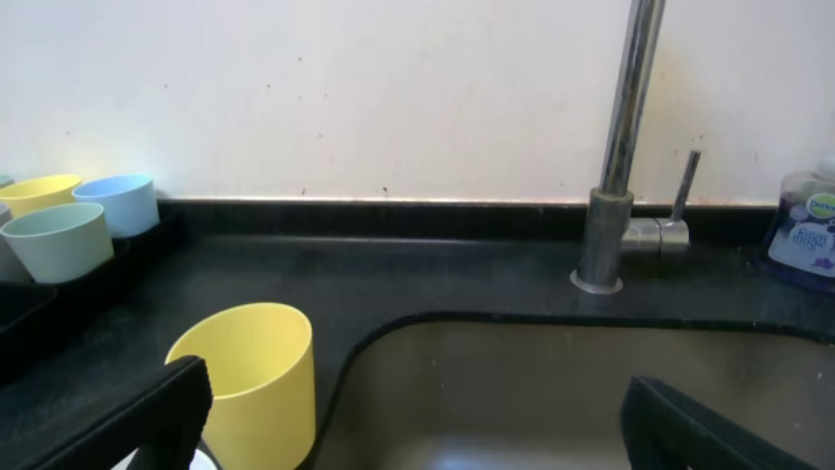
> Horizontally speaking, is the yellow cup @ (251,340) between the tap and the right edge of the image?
no
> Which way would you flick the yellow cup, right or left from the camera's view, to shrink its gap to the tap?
right
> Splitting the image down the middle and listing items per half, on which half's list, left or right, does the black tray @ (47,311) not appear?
right
